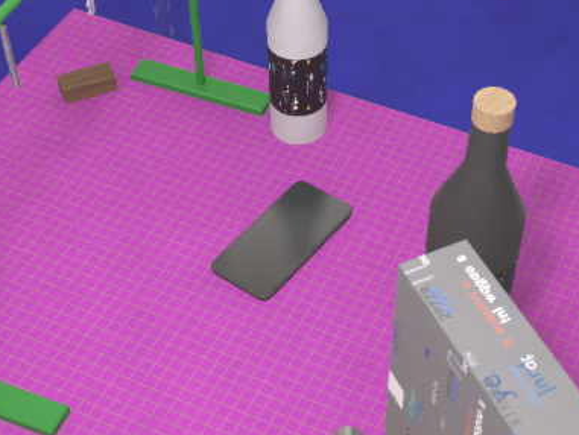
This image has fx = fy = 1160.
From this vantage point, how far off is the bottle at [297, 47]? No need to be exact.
Roughly 114 cm.

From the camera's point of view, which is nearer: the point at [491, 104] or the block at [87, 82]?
Going with the point at [491, 104].

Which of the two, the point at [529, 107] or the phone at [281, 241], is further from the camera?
The point at [529, 107] is farther.

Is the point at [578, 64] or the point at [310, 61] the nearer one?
The point at [310, 61], by the look of it.

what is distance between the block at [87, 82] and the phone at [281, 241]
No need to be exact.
It comes to 31 cm.

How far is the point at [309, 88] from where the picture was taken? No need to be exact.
It's roughly 118 cm from the lens.

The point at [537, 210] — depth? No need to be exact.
Depth: 116 cm.

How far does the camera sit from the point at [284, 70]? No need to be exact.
116 cm, roughly.

